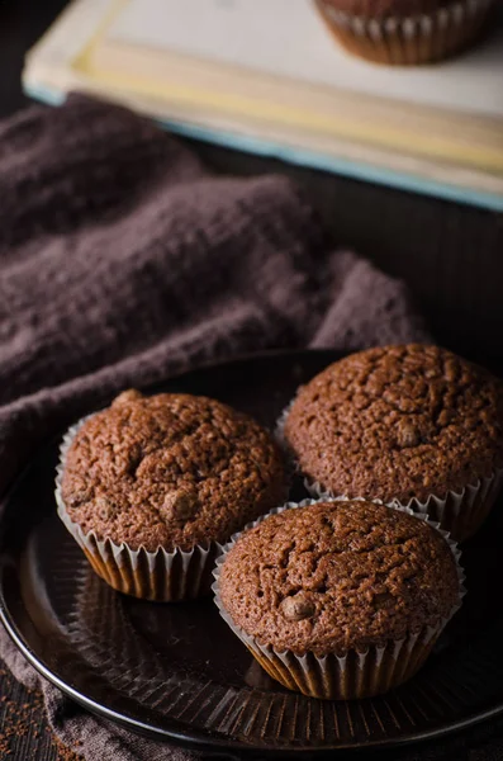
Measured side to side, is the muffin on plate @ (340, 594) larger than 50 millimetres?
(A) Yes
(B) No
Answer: A
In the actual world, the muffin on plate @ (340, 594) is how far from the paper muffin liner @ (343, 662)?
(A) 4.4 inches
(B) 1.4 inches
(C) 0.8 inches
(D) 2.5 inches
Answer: C
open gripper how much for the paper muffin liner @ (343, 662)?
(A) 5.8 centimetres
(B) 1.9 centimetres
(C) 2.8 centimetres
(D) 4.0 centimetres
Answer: A
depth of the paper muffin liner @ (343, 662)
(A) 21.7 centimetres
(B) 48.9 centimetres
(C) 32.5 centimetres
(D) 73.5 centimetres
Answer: B
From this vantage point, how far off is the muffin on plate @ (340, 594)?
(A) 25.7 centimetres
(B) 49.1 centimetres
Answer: B
